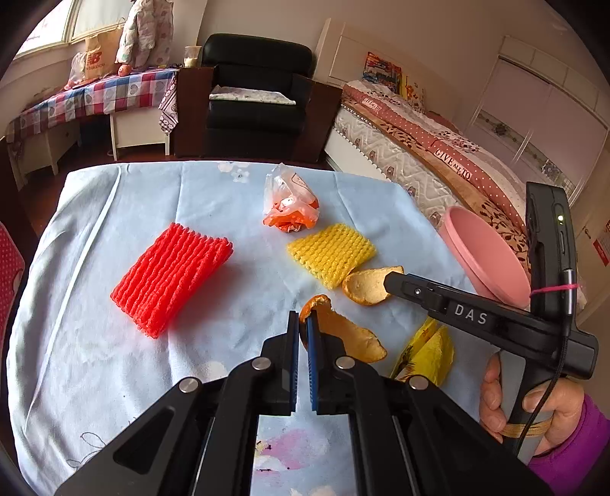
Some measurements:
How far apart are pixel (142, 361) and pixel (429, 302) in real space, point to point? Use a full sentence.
Measured point to point, pixel (142, 361) and pixel (429, 302) are 195 millimetres apart.
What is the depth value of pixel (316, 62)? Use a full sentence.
Along the camera's viewing axis, pixel (316, 62) is 1337 millimetres out.
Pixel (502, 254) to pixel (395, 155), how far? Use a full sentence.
Pixel (395, 155) lies at a distance from pixel (502, 254) of about 687 millimetres.
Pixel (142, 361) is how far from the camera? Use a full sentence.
Pixel (142, 361) appears at a camera distance of 121 millimetres.
